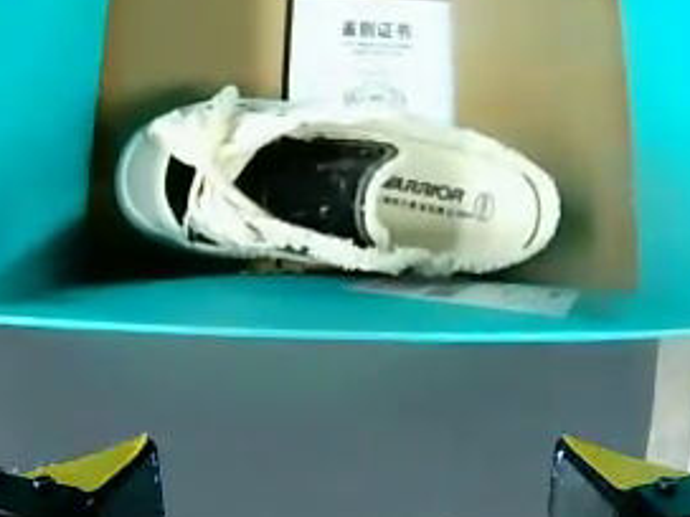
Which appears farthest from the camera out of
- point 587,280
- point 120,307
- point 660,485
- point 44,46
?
point 587,280

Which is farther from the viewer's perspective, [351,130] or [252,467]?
[252,467]

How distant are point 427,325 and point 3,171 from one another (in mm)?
228

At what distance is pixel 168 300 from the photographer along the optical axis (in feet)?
0.81

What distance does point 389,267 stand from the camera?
0.27 metres

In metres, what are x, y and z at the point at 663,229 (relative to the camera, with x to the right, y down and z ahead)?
(0.208, -0.020, 0.308)

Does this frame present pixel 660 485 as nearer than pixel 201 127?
Yes

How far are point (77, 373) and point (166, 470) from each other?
0.312ft

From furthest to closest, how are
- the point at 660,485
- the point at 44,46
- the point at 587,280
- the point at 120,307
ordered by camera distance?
the point at 587,280, the point at 44,46, the point at 120,307, the point at 660,485

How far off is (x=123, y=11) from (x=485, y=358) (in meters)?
0.36

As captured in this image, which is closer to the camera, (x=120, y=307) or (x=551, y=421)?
(x=120, y=307)

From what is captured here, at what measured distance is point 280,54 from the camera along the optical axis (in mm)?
348

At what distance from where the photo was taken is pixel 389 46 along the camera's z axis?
1.137ft

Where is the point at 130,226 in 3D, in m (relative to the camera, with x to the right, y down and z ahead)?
(-0.147, -0.022, 0.347)

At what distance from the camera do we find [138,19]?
34.6 cm

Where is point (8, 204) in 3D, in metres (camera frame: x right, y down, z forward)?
(-0.181, -0.029, 0.247)

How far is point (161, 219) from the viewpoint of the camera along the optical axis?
11.60 inches

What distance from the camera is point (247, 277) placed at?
325 millimetres

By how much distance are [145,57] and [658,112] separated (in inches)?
14.05

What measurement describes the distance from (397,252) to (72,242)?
8.34 inches

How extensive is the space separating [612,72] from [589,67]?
1.9cm

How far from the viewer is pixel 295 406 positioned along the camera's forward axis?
1.146 ft

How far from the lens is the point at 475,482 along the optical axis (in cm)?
34.8
